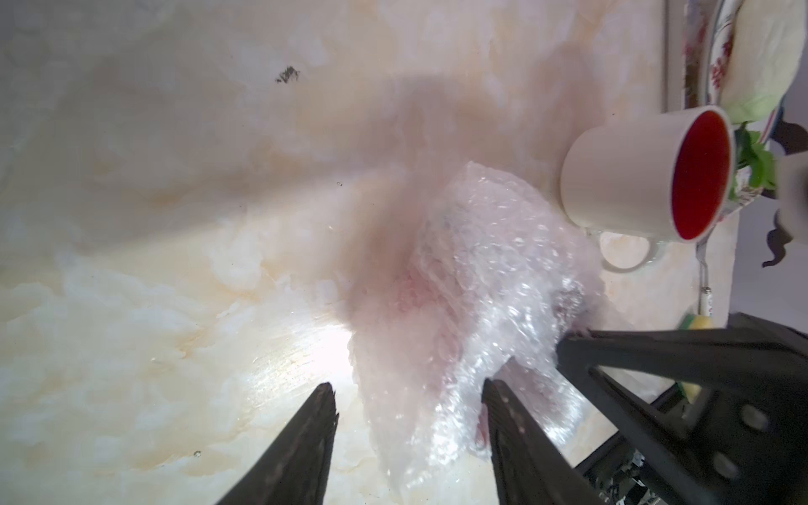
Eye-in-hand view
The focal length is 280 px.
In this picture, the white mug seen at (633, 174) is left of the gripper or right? right
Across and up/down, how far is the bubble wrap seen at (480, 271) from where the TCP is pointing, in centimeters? 3.3 right / 2.1 up
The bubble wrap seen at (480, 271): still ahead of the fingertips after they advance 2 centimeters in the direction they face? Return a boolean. true
